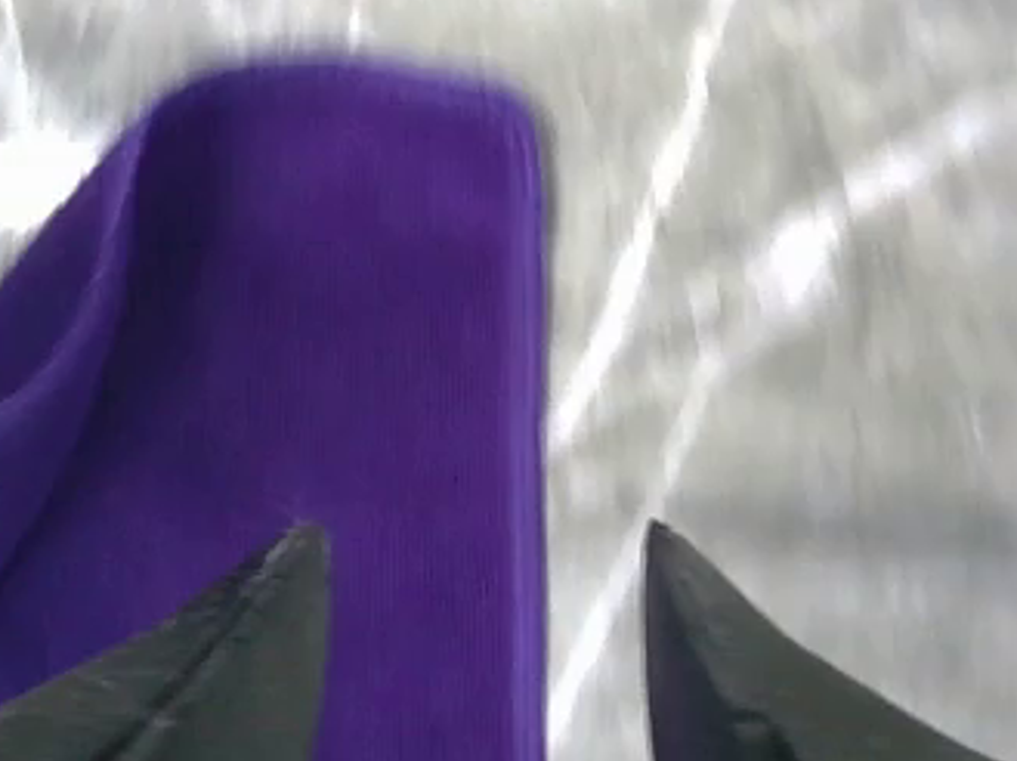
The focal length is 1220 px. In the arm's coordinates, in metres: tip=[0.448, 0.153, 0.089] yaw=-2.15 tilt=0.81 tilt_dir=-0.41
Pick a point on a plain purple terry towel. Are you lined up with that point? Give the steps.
Plain purple terry towel: pixel (273, 323)
Going straight down, the gripper lands at: (571, 477)
Error right in the image ≈ -0.056 m
Error up in the image ≈ 0.028 m
Image right, in the arm's axes = (cos(yaw), sin(yaw)) = (cos(-2.15), sin(-2.15)) = (-0.547, -0.837)
Image up, in the arm's axes = (-sin(yaw), cos(yaw)) = (0.837, -0.547)
Move = error right * image right + error up * image up = -0.056 * (-0.547, -0.837) + 0.028 * (0.837, -0.547) = (0.054, 0.032) m
Target = tip + move = (0.448, 0.153) + (0.054, 0.032) = (0.502, 0.185) m
Length of the move = sqrt(0.054^2 + 0.032^2) = 0.063 m
Lined up (within 0.02 m)? 0.063 >= 0.02, so no
